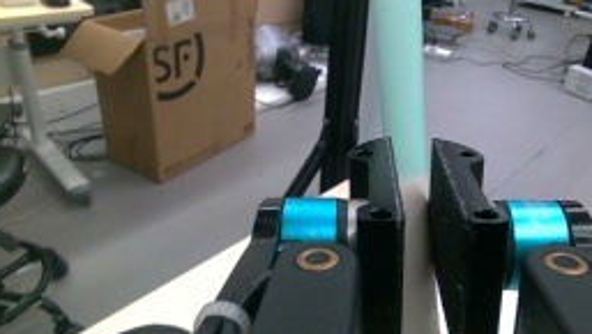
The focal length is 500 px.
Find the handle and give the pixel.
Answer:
[395, 31]

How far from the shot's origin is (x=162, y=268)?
4.829 ft

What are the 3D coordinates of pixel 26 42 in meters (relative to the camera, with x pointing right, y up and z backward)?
(-0.867, 0.407, -1.748)

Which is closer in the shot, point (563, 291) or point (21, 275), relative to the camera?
point (563, 291)

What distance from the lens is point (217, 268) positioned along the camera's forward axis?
586 mm

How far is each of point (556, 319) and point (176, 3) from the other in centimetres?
170.0

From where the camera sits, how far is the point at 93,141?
6.866 feet

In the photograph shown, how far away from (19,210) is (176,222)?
19.20 inches

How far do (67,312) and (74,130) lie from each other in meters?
1.045

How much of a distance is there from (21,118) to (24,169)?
1080 mm

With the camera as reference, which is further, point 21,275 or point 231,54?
point 231,54

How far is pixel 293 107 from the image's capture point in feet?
7.985

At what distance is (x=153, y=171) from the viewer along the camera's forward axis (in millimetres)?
1845

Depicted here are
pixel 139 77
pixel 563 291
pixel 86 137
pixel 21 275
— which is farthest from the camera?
pixel 86 137

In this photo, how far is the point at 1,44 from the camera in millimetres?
1750

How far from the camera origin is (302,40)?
3282 mm

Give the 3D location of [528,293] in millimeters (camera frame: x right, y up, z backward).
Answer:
(33, -18, -67)

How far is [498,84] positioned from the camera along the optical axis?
2.828 m
